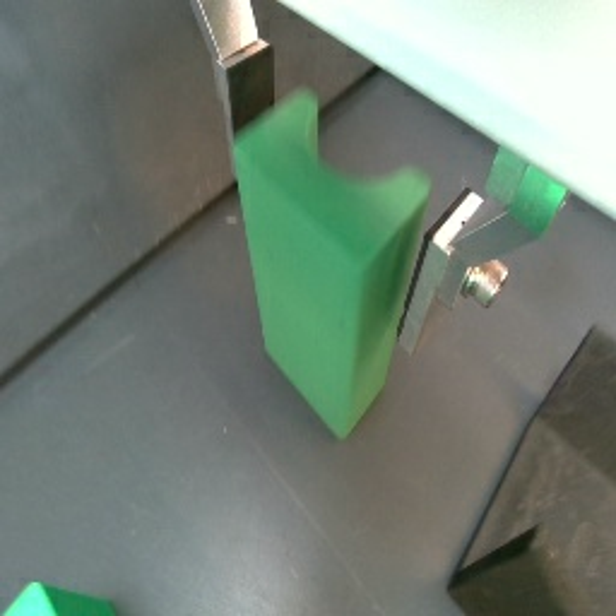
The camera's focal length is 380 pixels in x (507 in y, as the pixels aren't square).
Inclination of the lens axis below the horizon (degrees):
55
